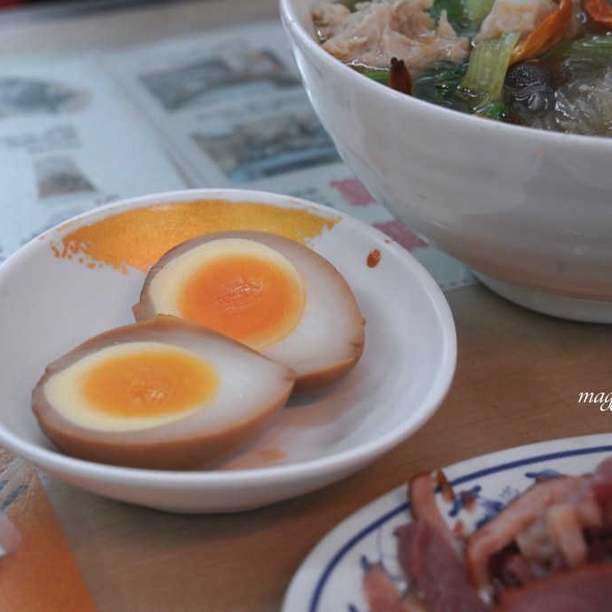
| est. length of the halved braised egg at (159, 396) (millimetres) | 52 |
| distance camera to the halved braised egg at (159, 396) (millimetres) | 258 |
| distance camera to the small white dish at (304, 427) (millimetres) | 278 |
